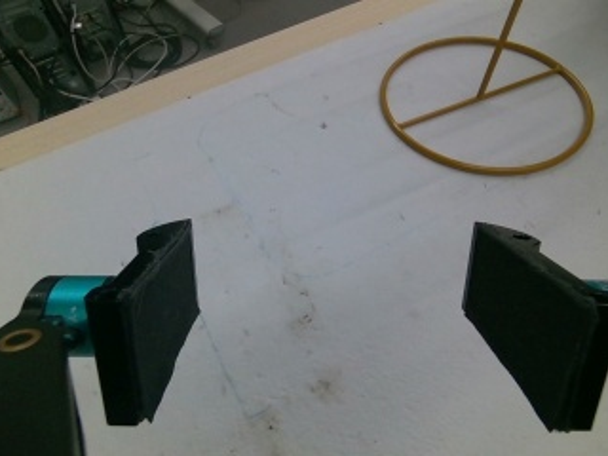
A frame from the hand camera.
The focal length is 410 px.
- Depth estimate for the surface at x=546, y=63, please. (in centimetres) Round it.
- 35cm
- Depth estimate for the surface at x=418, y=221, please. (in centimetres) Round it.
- 28cm
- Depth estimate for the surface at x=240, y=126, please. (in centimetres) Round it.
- 33cm
